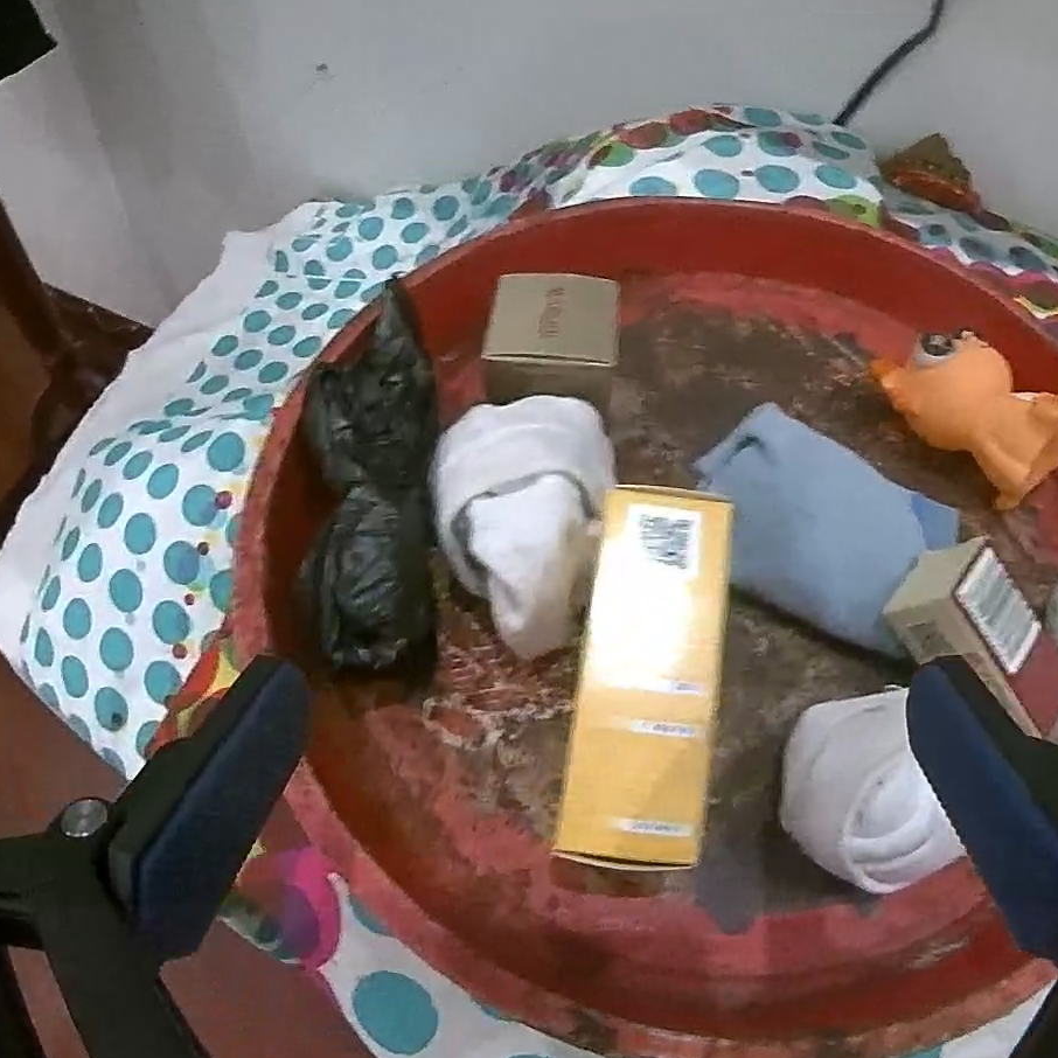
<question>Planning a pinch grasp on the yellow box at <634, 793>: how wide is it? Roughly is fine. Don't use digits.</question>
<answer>one inch</answer>
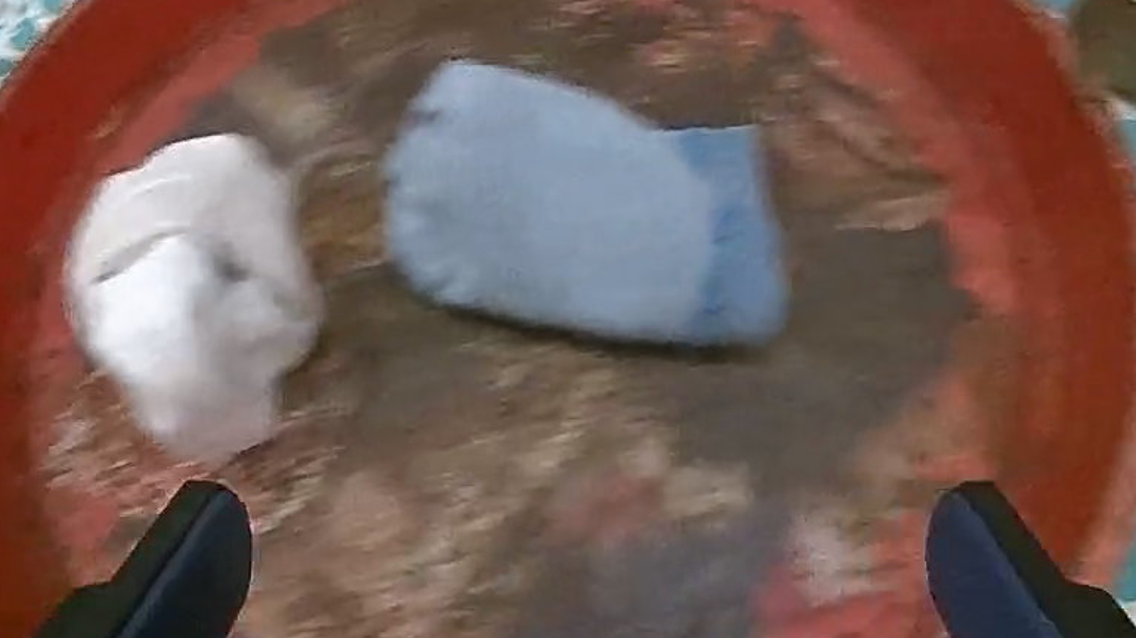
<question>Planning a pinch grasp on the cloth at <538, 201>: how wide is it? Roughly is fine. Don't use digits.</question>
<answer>two inches</answer>
